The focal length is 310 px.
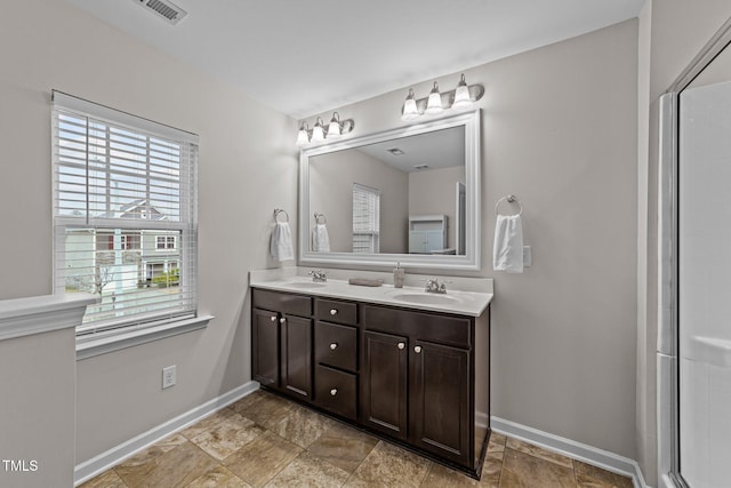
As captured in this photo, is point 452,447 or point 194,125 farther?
point 194,125

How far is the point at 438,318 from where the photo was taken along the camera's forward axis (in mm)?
1627

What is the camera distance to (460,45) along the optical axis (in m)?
1.83

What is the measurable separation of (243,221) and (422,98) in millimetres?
1601

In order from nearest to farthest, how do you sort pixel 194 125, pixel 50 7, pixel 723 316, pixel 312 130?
pixel 723 316, pixel 50 7, pixel 194 125, pixel 312 130

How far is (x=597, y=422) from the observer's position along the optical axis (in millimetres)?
1694

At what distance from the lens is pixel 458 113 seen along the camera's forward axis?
2.08 m

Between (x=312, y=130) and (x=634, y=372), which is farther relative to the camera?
(x=312, y=130)

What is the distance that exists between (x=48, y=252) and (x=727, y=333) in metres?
2.81

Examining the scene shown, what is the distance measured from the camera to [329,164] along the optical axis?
8.94 ft

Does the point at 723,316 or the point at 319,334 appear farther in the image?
the point at 319,334

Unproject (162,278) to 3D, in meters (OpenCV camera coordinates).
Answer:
(-1.28, 0.22, 1.96)

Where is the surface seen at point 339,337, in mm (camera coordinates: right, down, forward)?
(-164, 597, 1983)

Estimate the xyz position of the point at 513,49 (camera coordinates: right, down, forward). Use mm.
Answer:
(886, -1163, 1865)

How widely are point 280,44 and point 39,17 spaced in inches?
42.5

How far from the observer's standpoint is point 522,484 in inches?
61.4

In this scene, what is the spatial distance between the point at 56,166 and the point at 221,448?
1.73m

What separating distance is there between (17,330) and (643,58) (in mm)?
2700

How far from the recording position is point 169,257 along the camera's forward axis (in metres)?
2.00

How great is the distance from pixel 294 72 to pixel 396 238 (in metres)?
1.37

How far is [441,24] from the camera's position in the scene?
166cm

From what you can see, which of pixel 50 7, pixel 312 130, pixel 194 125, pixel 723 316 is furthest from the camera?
pixel 312 130

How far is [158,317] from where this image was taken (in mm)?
1921
